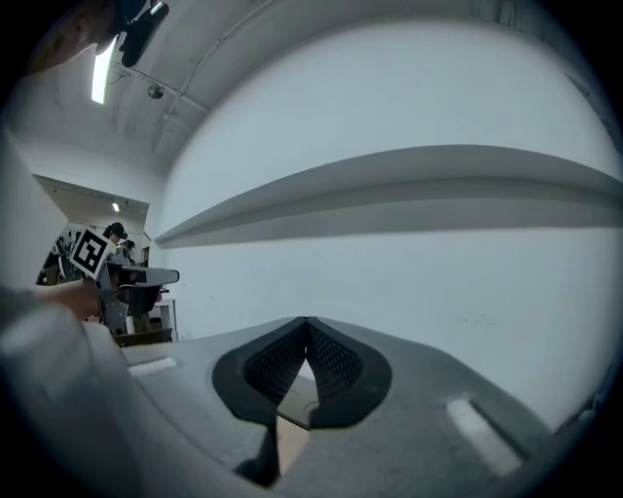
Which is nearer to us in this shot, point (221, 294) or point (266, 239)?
Point (266, 239)

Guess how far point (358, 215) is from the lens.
46.4cm

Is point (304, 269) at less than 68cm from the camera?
Yep

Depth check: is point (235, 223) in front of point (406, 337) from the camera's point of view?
Nope

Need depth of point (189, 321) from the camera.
103.5cm

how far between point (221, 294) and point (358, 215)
85.5cm

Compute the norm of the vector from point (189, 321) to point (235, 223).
109.6cm

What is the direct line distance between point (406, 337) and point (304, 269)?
40.2cm

